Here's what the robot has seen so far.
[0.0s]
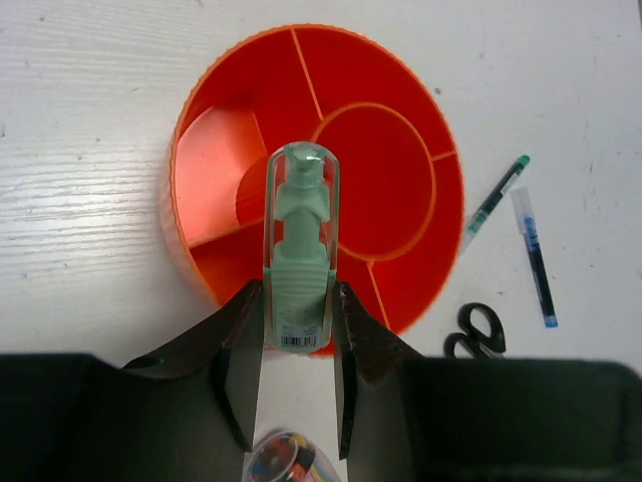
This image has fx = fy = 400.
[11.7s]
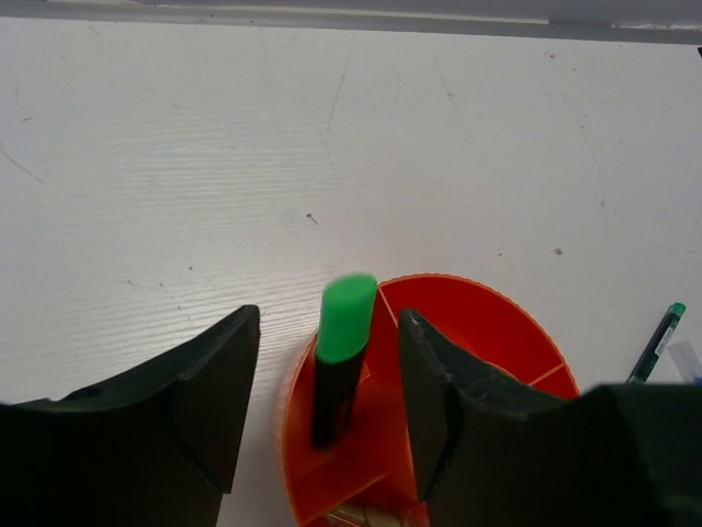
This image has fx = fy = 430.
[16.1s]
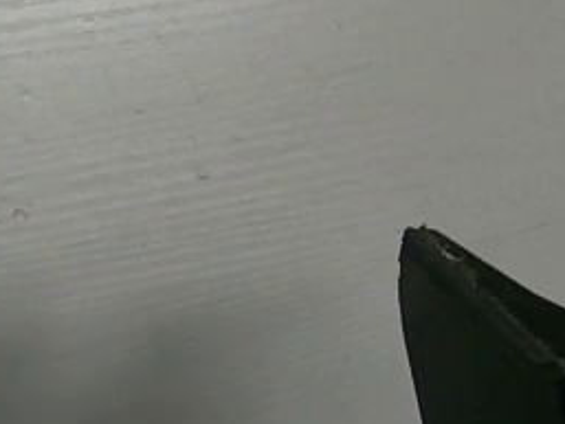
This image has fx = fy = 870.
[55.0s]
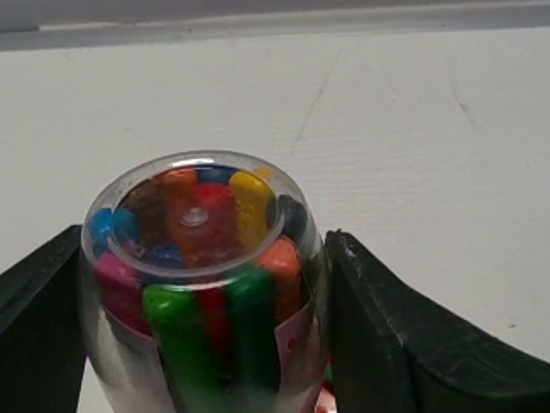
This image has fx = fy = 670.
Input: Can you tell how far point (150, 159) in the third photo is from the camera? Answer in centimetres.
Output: Looks like 25.1 centimetres.
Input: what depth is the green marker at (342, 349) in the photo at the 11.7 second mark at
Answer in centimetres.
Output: About 16.6 centimetres from the camera.
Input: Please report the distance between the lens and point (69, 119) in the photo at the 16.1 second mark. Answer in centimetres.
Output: 24.4 centimetres from the camera.
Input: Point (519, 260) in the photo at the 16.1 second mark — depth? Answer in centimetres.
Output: Estimated at 28.6 centimetres.
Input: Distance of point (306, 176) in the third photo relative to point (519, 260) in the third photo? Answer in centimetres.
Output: Close to 7.6 centimetres.
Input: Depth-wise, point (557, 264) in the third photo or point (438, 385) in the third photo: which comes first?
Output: The closer one is point (438, 385) in the third photo.
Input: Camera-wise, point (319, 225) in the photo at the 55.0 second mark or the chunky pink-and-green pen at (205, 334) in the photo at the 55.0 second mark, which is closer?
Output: The chunky pink-and-green pen at (205, 334) in the photo at the 55.0 second mark is closer to the camera.
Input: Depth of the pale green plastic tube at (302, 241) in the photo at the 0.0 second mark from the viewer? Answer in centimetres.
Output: 13.3 centimetres or so.
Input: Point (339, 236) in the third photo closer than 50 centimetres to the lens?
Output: Yes
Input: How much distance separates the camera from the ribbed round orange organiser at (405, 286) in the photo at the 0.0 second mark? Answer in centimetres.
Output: I'd estimate 20.9 centimetres.
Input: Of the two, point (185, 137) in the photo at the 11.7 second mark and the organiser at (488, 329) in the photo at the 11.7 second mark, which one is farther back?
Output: Point (185, 137) in the photo at the 11.7 second mark is further away.
